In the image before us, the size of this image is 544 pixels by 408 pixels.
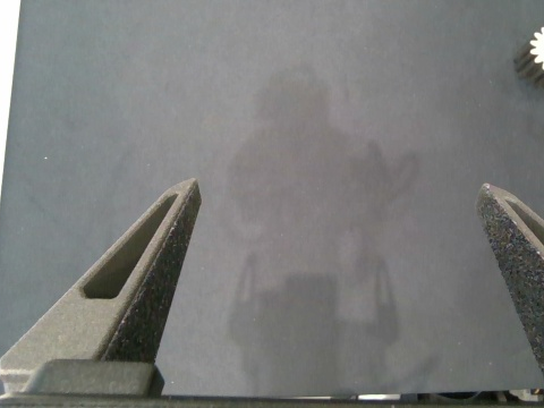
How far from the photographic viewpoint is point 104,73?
0.334 meters

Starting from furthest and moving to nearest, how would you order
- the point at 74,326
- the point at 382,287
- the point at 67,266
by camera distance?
1. the point at 67,266
2. the point at 382,287
3. the point at 74,326

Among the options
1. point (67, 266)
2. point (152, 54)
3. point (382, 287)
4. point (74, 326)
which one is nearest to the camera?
point (74, 326)

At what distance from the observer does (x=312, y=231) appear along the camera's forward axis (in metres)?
0.298

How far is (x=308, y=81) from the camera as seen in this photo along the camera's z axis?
0.320 m

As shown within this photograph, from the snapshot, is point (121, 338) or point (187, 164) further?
point (187, 164)

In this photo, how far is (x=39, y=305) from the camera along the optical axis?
0.305 metres

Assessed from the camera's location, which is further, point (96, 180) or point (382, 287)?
point (96, 180)

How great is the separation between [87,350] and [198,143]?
263mm

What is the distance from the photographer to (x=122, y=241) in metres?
0.097

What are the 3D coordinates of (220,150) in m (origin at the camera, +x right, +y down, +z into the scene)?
(-0.042, -0.045, 0.316)

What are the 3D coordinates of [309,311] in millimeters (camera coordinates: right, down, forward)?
(30, 84, 288)

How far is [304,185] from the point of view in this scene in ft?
1.001

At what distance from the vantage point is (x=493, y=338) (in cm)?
27.3

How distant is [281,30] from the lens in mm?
329

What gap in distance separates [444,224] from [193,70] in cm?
25.2

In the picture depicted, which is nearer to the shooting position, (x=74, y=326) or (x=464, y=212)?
(x=74, y=326)

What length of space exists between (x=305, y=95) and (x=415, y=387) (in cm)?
25.3

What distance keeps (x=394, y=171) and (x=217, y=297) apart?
178 millimetres

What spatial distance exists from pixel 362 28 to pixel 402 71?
54mm

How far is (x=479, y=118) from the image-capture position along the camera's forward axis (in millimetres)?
302

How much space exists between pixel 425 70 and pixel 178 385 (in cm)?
33.0

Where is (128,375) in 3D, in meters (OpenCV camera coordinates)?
(-0.023, 0.028, 0.063)
